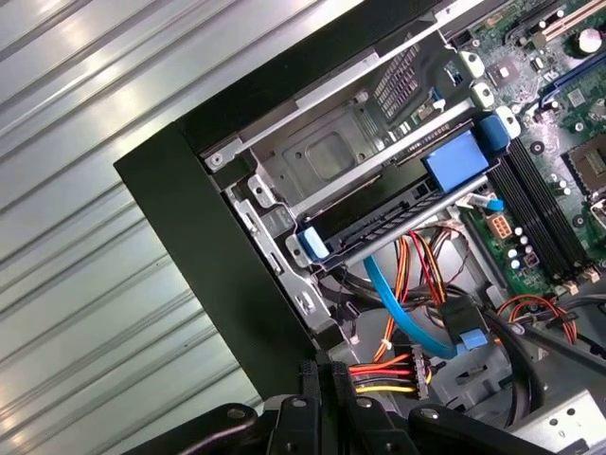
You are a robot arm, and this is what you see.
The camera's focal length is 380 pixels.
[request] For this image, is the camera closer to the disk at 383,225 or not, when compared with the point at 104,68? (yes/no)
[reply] Yes.
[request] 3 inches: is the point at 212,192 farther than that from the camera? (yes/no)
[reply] Yes.
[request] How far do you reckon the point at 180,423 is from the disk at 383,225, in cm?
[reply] 29.3 centimeters.
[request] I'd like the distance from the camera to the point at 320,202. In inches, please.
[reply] 7.6 inches.
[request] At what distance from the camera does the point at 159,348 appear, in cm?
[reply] 35.7 centimeters.
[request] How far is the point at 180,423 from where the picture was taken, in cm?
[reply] 35.8 centimeters.
